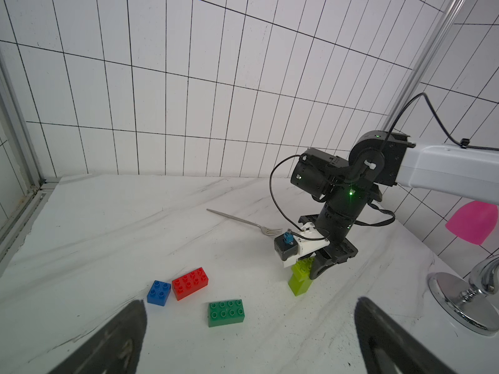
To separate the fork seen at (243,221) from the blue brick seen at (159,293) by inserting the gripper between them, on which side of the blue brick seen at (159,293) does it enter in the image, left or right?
right
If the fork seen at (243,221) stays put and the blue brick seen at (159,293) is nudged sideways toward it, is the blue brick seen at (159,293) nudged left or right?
right
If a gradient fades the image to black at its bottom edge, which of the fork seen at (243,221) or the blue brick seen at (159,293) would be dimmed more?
the blue brick
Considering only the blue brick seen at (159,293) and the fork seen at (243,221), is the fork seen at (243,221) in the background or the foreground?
the background
